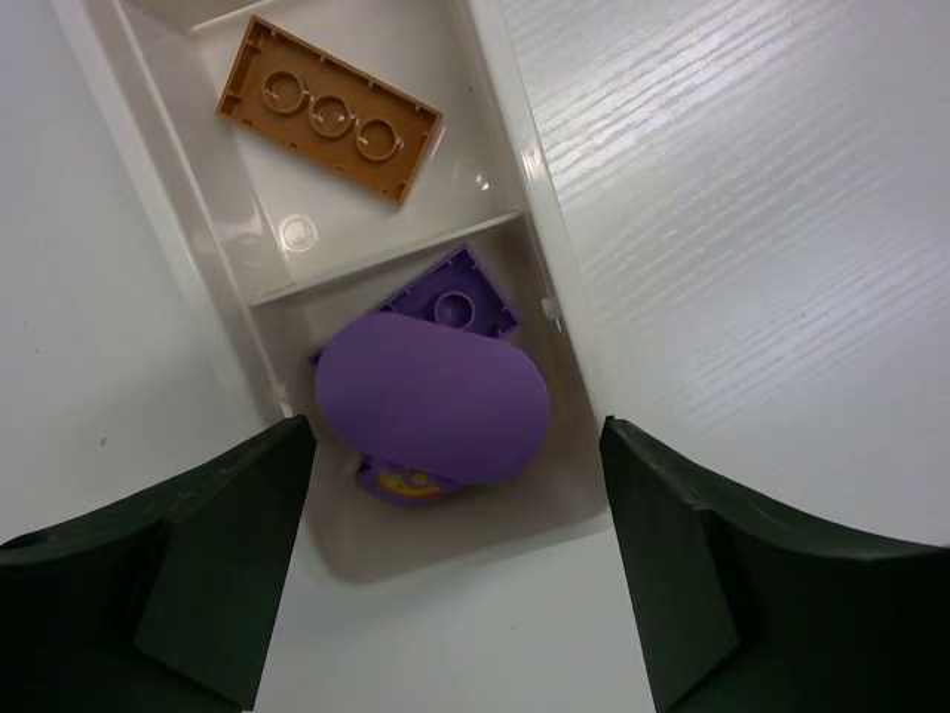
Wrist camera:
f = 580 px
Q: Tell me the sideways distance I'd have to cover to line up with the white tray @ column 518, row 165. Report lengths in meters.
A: Estimate: 0.016 m right.
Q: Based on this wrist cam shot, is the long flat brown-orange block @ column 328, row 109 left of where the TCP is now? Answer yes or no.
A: Yes
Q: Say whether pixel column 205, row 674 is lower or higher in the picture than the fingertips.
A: Pixel column 205, row 674 is lower in the picture.
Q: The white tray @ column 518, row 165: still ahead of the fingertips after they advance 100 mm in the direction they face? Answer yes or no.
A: No
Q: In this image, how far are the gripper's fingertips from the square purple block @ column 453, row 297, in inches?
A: The fingertips are 2.1 in from the square purple block @ column 453, row 297.
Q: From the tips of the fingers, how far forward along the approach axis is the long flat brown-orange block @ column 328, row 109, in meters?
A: 0.096 m more.
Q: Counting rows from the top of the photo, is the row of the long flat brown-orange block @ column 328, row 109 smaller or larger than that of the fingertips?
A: The row number is smaller for the long flat brown-orange block @ column 328, row 109.
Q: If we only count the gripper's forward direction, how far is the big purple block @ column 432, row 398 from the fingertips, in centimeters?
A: 0.8 cm from the fingertips.
